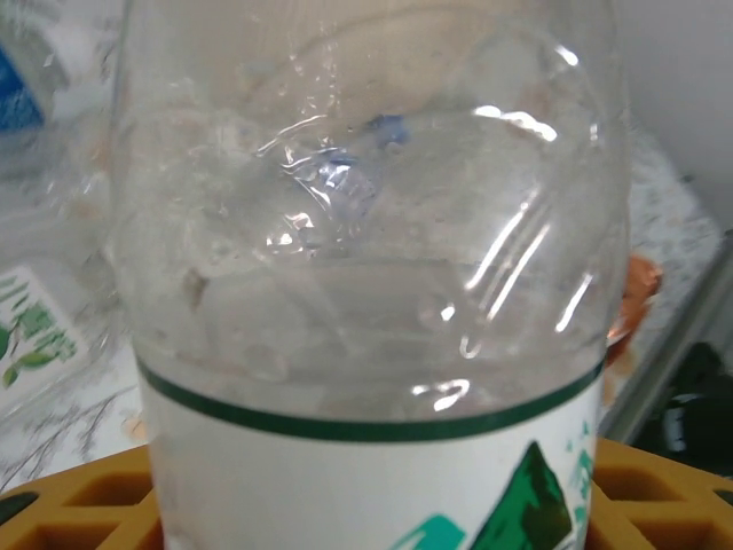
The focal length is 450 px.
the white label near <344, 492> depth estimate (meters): 0.03
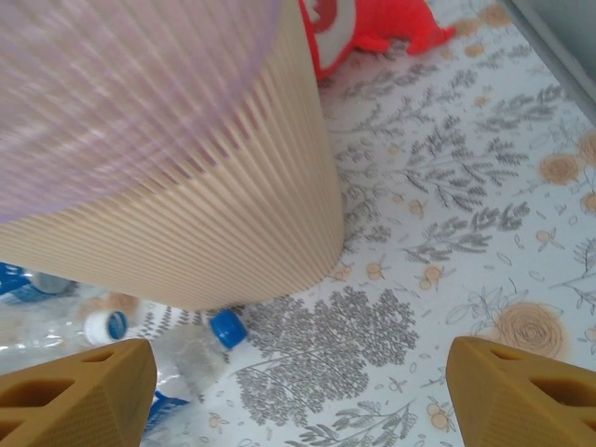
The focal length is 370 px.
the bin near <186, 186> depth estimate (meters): 0.16
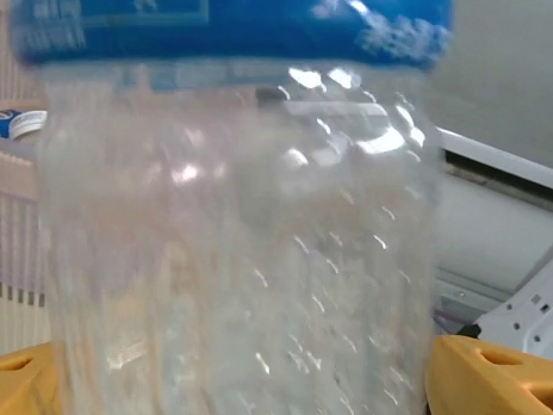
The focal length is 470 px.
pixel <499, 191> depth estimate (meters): 0.79
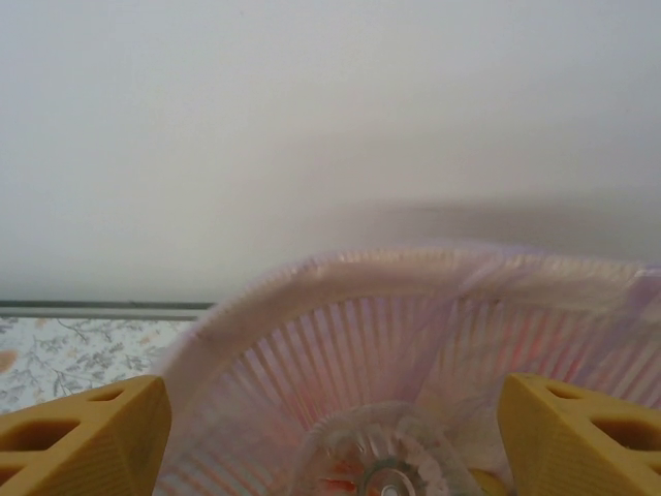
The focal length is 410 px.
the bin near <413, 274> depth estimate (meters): 0.15
